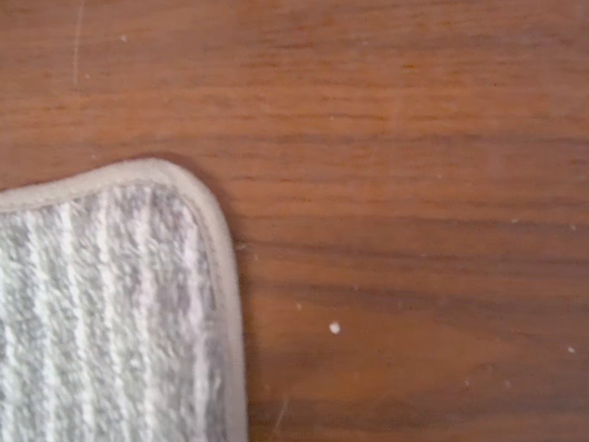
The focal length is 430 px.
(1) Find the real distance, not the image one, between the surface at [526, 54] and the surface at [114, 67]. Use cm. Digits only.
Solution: 12.5
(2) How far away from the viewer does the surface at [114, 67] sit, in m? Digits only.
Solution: 0.141
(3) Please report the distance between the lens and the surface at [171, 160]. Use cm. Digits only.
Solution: 13.3
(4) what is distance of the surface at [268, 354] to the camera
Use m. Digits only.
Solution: 0.121
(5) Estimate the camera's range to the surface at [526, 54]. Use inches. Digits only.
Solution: 5.1
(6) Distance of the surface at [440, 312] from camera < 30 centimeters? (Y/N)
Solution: Y
